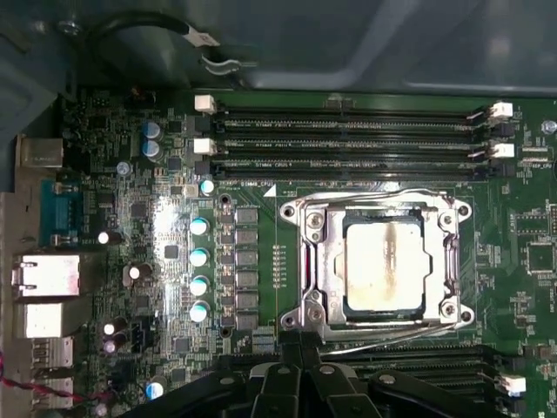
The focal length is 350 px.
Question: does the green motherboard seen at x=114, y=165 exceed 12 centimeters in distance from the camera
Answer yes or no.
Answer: Yes.

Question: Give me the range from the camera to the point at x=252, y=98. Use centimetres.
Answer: 17.9 centimeters, roughly.

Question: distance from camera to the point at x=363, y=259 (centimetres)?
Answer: 17.3 centimeters or so.

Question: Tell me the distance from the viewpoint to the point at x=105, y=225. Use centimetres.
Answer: It's roughly 17.1 centimeters from the lens.

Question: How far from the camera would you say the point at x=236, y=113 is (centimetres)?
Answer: I'd say 17.5 centimeters.

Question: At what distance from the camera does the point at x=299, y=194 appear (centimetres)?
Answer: That's 18.0 centimeters.

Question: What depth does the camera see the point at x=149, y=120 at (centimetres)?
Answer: 17.5 centimeters or so.

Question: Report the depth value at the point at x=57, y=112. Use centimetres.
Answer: Its depth is about 16.8 centimeters.

